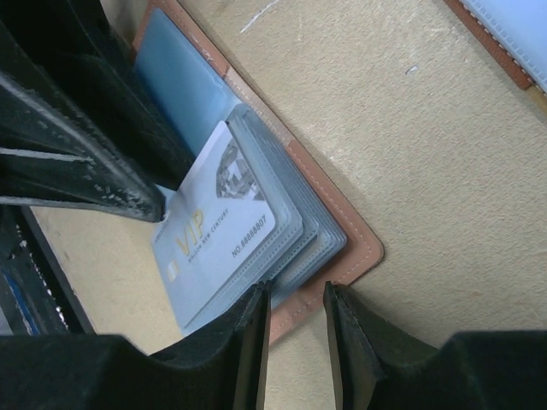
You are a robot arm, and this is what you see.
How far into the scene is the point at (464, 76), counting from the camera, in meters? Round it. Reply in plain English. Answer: From the lens, the point at (464, 76) is about 0.11m away.
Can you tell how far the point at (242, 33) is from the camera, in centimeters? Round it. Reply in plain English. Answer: Looking through the camera, the point at (242, 33) is about 16cm away.
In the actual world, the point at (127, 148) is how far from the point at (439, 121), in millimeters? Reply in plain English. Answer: Measured point to point, the point at (127, 148) and the point at (439, 121) are 139mm apart.
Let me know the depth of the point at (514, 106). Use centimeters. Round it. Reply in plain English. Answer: The point at (514, 106) is at a depth of 10cm.
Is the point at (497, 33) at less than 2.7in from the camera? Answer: Nope.
